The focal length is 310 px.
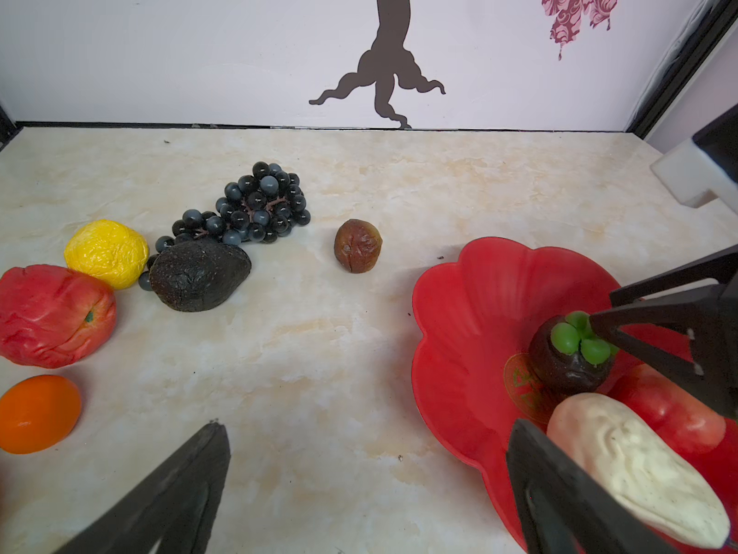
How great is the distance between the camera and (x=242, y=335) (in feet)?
0.91

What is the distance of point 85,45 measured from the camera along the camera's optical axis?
1.313ft

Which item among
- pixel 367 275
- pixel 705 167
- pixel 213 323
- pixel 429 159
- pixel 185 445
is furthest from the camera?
pixel 429 159

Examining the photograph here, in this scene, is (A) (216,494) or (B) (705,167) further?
(B) (705,167)

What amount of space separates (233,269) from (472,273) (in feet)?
0.74

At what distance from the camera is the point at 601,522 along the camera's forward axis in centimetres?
6.2

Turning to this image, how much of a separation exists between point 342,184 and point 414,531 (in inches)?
14.18

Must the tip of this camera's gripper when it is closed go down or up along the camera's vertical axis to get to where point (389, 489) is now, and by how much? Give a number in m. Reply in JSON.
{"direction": "down", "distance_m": 0.092}

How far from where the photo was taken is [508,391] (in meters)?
0.28

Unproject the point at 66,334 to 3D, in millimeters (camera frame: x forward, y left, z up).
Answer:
(214, 212, -38)

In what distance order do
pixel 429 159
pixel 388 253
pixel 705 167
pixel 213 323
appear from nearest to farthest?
1. pixel 705 167
2. pixel 213 323
3. pixel 388 253
4. pixel 429 159

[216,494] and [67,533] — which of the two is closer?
[216,494]

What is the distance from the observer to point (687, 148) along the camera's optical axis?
152mm

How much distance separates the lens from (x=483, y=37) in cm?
52.2

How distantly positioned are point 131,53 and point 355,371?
51.3 centimetres

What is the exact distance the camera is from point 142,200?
36.0 cm

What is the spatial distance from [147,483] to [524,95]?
0.75 metres

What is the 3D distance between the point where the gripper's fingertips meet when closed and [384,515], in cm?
15.5

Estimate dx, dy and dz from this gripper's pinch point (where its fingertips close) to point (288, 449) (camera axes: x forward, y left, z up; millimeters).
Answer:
(131, 57, -70)

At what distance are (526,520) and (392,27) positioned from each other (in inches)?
23.10

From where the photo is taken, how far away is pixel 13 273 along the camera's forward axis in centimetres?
21.3

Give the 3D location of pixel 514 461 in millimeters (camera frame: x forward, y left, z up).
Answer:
(95, -43, -51)

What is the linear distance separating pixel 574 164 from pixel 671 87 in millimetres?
326

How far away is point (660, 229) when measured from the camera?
458 millimetres

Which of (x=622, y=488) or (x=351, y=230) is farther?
(x=351, y=230)

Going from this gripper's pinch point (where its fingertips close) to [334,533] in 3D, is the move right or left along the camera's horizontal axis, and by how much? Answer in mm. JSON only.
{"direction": "left", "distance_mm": 21}

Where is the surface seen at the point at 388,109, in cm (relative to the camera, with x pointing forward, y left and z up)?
(56.2, -3.5, 29.0)
